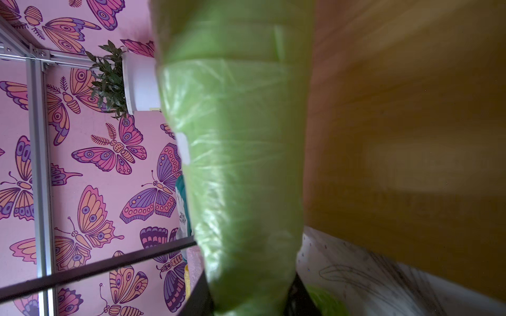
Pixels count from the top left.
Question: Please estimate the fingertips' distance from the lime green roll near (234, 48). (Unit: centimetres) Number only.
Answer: 9.1

